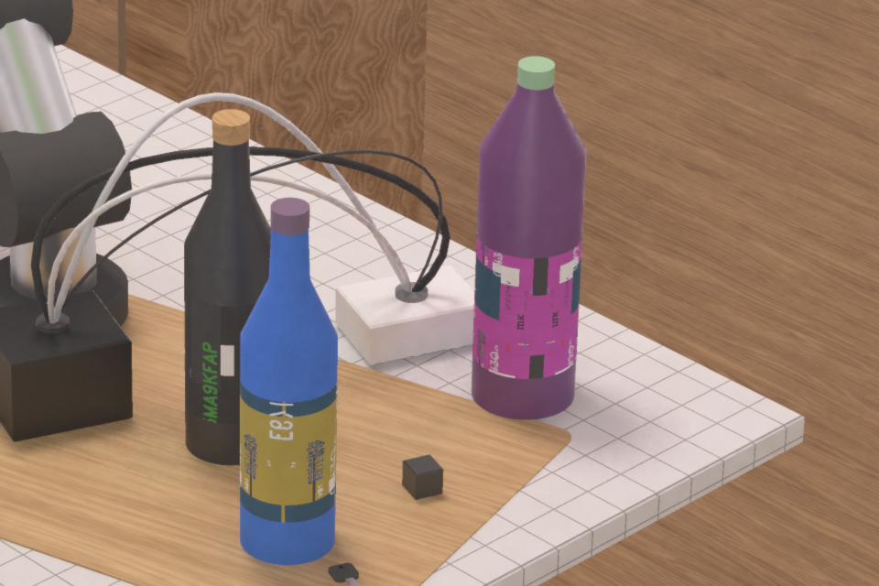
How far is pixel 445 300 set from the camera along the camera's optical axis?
3443 mm

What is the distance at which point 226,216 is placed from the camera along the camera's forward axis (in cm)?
317.7

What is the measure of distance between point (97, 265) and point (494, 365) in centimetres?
34.3

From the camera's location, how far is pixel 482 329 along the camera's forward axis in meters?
3.329

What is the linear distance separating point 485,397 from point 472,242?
2.031m

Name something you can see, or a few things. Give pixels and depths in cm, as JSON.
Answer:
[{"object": "block", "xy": [422, 477], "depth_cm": 322.5}, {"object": "bottle", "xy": [528, 253], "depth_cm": 327.0}]

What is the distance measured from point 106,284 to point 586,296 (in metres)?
1.859

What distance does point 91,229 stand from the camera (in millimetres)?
3268

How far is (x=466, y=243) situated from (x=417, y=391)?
1.998 metres

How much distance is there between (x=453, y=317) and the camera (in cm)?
343.1

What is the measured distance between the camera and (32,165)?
11.025ft

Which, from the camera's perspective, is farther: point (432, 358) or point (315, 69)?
point (315, 69)

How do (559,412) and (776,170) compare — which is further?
(776,170)

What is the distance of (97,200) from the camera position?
3.390m

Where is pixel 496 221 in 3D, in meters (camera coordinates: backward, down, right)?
(-3.267, -0.059, 0.047)

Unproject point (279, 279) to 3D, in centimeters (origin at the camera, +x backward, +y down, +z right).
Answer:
(-304.6, -1.0, -12.2)

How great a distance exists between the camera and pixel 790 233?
5.425 meters

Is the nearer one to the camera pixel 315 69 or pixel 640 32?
pixel 315 69
